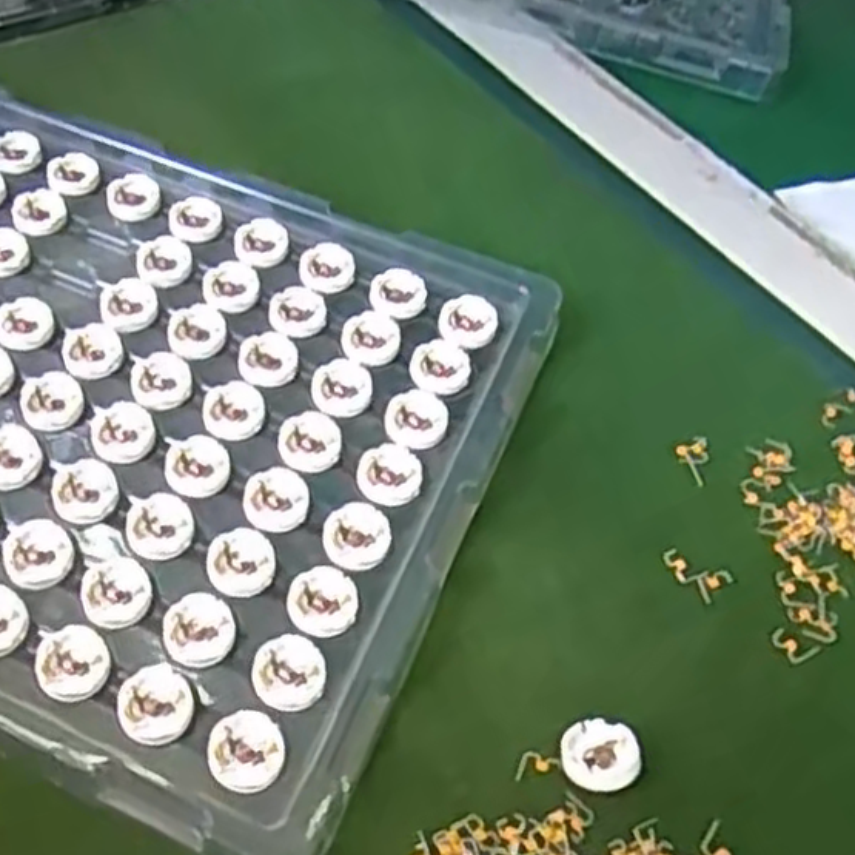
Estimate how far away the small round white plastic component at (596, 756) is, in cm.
32.2
